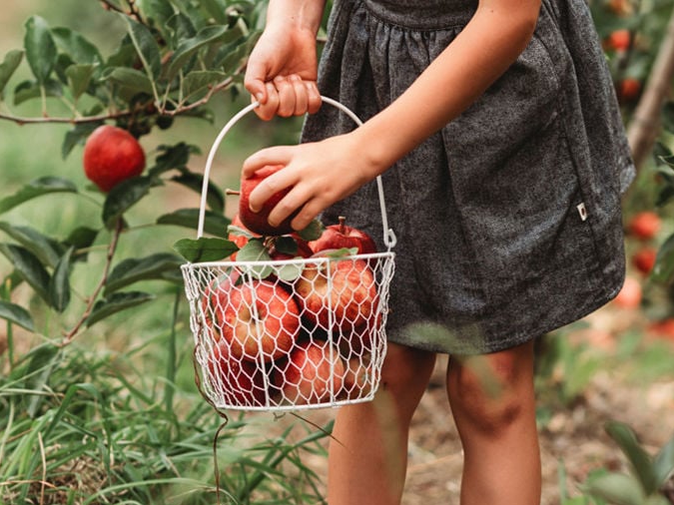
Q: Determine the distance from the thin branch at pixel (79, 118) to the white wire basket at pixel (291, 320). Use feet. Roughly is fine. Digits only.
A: 2
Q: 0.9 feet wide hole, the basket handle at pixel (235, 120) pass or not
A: yes
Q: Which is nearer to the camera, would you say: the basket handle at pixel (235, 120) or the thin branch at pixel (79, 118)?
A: basket handle
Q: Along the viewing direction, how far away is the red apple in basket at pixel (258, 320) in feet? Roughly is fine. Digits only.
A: 5
